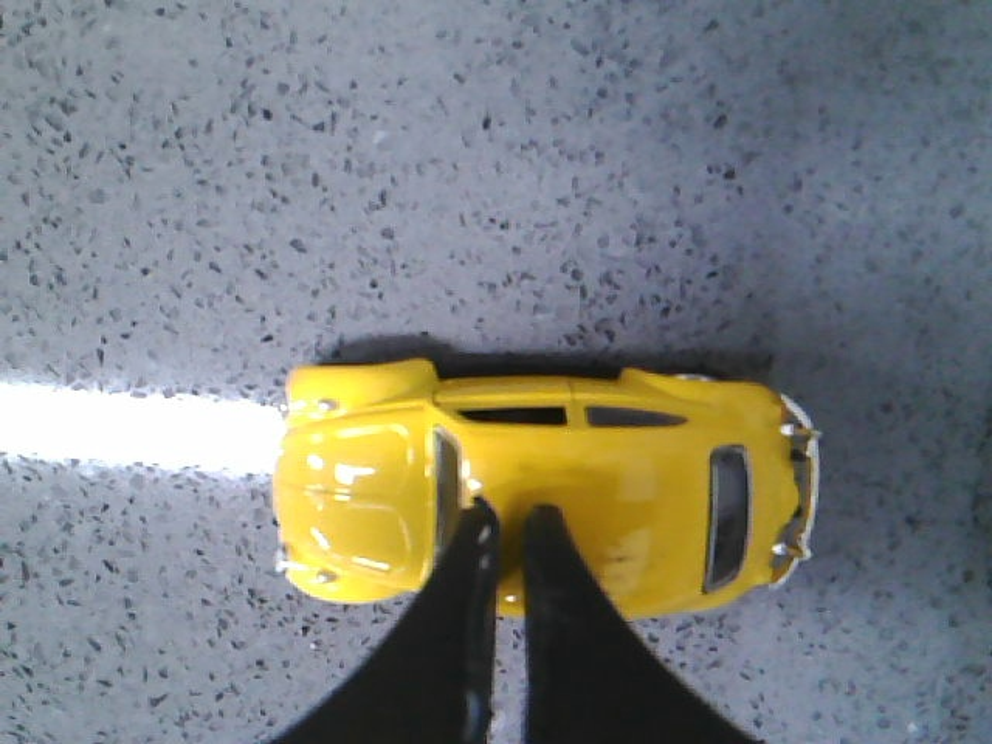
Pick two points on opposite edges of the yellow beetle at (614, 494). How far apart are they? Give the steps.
Real size ≈ 10.6 cm
Endpoints: (275, 477), (813, 504)
Size in the image = √((813 - 275)² + (504 - 477)²) = 539 px
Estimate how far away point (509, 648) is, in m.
0.096
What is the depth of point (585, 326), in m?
0.164
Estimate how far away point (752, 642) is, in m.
0.171
